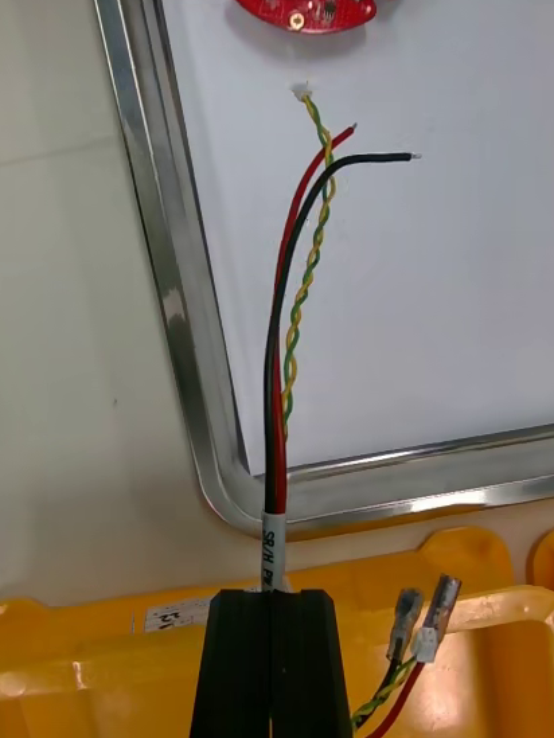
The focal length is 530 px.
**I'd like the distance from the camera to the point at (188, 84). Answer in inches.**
9.4 inches.

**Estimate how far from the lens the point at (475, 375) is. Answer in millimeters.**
267 millimeters.

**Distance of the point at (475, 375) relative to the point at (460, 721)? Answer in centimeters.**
20.1 centimeters.

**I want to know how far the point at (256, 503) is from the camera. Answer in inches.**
10.3 inches.

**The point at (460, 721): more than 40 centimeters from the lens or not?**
No.

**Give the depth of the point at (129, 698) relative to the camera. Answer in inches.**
11.9 inches.

